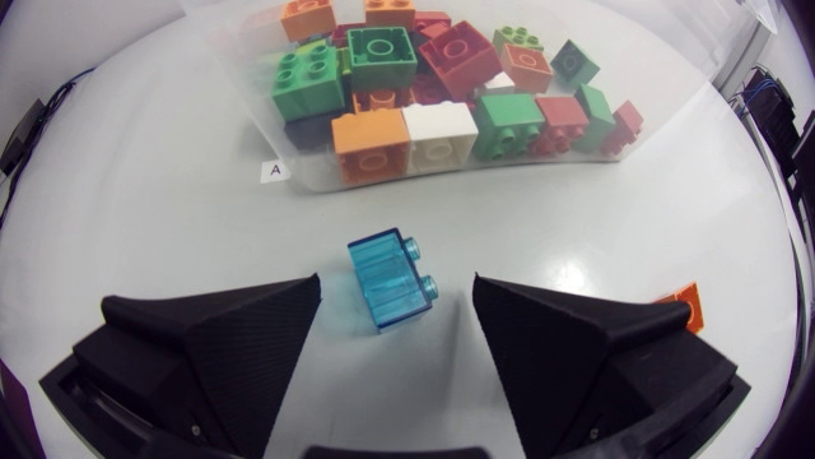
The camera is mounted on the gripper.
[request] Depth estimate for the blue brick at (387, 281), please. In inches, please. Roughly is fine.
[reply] The depth is 4 in.
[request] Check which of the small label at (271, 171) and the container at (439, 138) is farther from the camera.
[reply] The small label is farther.
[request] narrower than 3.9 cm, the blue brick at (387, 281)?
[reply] Yep
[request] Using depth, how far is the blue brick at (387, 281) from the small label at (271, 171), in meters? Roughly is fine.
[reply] That's roughly 0.10 m.
